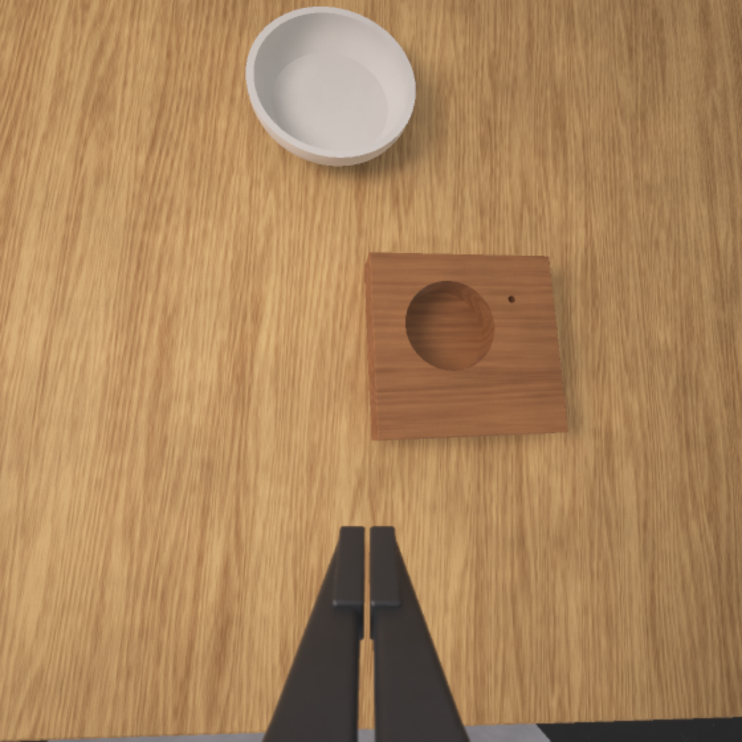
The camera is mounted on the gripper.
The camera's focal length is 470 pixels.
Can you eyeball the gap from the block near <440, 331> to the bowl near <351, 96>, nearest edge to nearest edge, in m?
0.057 m
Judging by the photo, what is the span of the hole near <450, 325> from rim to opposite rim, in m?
0.052 m
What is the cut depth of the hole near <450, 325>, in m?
0.019 m
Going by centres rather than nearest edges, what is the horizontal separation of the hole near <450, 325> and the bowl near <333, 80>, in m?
0.161 m
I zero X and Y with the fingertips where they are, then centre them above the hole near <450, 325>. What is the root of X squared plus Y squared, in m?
0.112 m
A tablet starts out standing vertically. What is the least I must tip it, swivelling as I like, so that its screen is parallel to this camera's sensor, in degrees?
77°
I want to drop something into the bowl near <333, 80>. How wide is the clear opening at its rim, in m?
0.091 m
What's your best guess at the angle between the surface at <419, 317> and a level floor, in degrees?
0°
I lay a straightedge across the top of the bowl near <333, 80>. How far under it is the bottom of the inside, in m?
0.019 m
